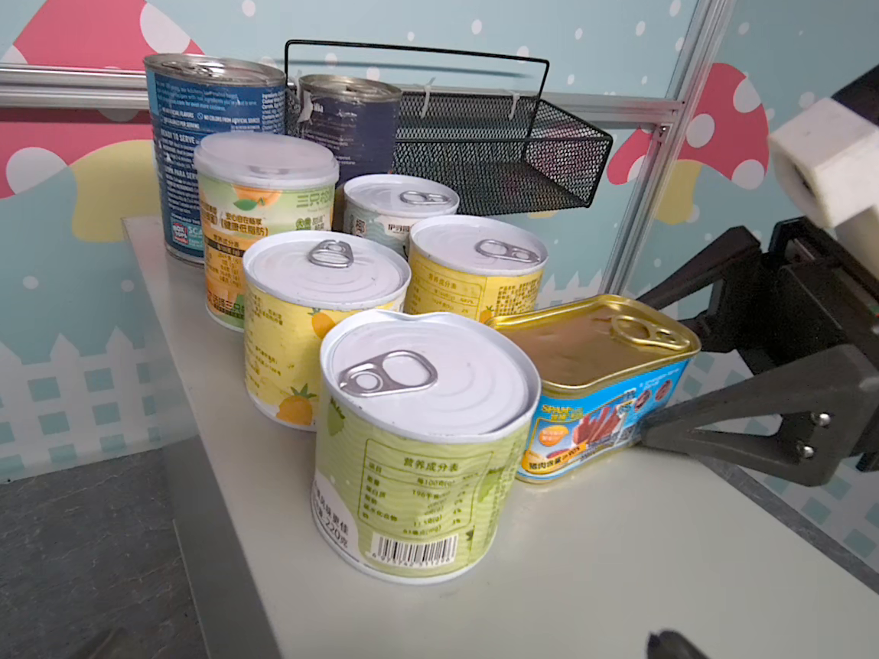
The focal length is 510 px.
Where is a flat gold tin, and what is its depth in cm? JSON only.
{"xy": [589, 355], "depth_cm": 22.1}
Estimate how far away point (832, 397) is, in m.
0.198
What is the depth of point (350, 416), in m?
0.152
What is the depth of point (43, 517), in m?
0.592
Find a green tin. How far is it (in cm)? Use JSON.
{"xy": [407, 443], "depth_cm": 14.5}
